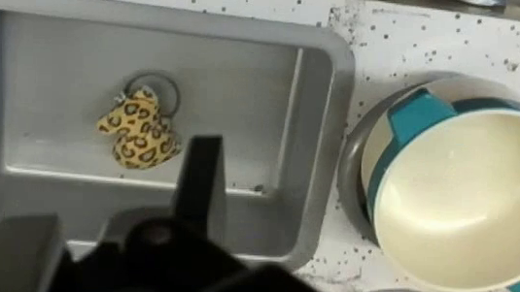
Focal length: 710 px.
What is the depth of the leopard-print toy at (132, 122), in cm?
52.6
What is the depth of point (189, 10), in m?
0.438
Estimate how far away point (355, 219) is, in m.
0.501
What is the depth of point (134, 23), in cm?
43.7
